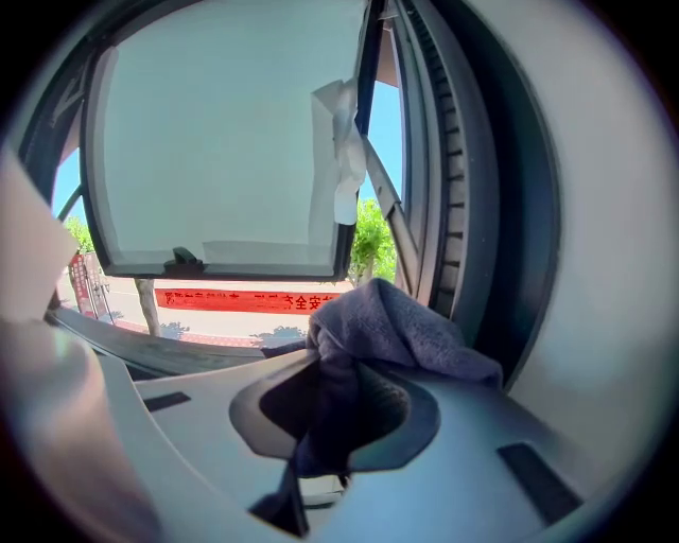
Estimate the distance from the camera to the cloth seen at x=402, y=329.
About 8.3 centimeters
Estimate the camera's range to point x=241, y=257.
About 34.4 centimeters
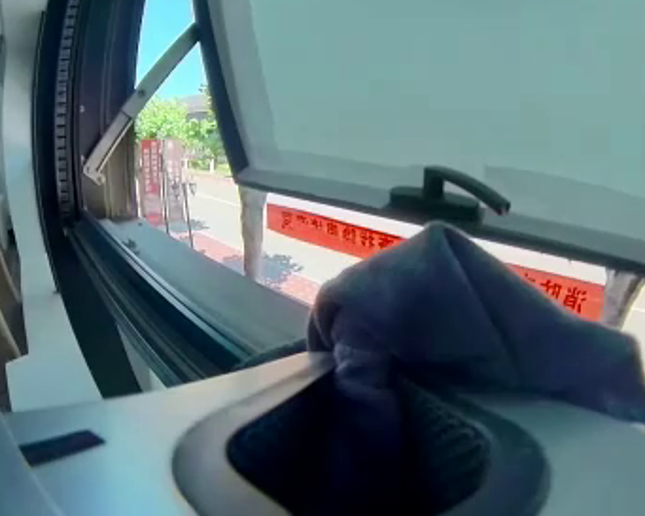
Estimate the distance from the camera to the dark grey cloth seen at x=475, y=318.
About 8.3 centimeters
Estimate the camera's range to point x=401, y=76.
About 29.1 centimeters
